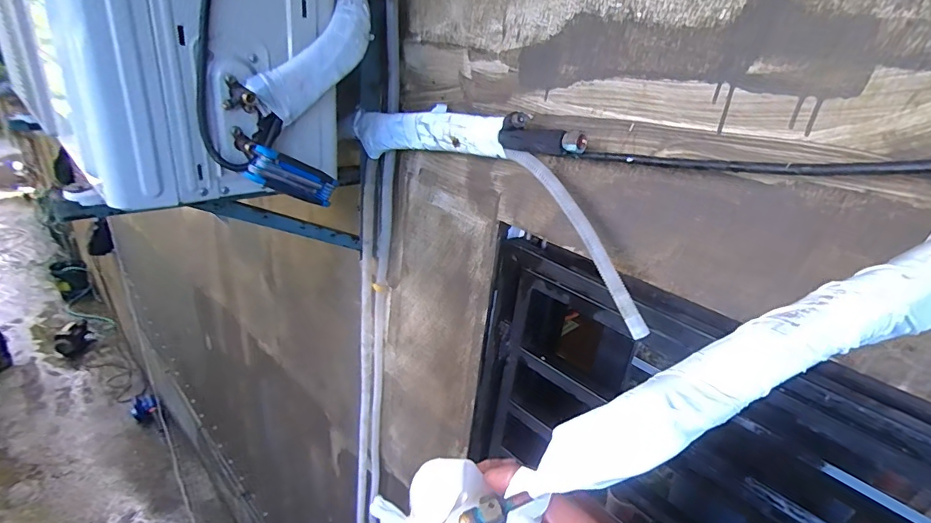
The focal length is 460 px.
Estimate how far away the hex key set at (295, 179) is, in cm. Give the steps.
Edges: (249, 161), (332, 193)
Physical span ≈ 10.6 cm
Span in pixels = √((332 - 249)² + (193 - 161)²) = 89 px
Distance from the camera = focal length · physical span / span in pixels = 460 · 10.6 / 89 = 54.8 cm
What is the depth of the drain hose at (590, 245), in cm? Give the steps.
Edges: (518, 150), (647, 336)
Physical span ≈ 26.7 cm
Span in pixels = √((647 - 518)² + (336 - 150)²) = 226 px
Distance from the camera = focal length · physical span / span in pixels = 460 · 26.7 / 226 = 54.3 cm
